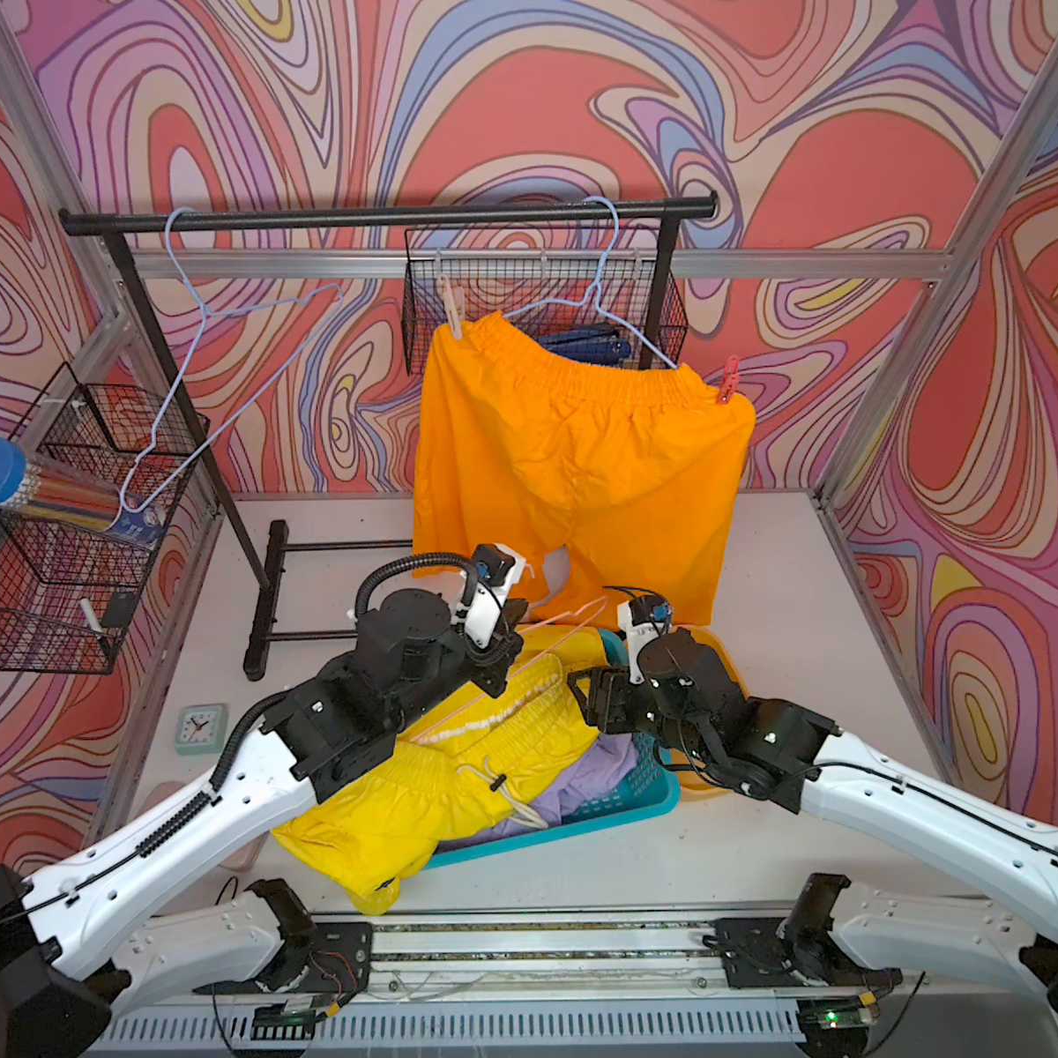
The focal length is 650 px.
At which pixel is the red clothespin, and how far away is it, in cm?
(733, 376), 64.8 cm
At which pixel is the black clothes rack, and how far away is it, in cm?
(271, 637), 102.2 cm
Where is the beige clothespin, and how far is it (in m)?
(456, 302), 0.763 m
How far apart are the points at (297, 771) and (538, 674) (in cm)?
40.4
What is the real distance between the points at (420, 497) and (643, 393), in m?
0.41
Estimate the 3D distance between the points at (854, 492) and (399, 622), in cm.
102.9
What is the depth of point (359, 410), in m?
1.12
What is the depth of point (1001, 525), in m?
0.84
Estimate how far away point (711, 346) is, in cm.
103.2
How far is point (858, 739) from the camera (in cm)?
53.0
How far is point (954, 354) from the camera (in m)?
0.95
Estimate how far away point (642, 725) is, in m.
0.66
